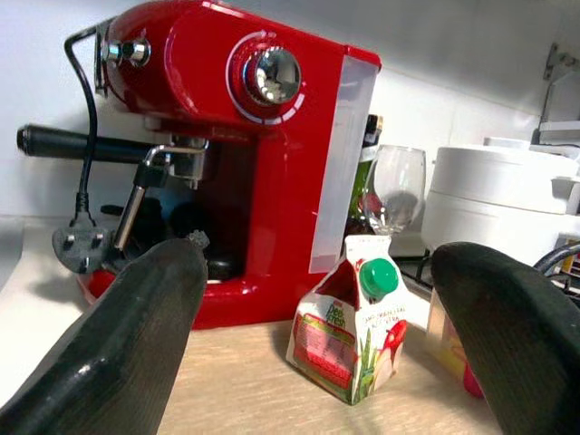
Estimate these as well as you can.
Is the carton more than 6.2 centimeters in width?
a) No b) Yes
b) Yes
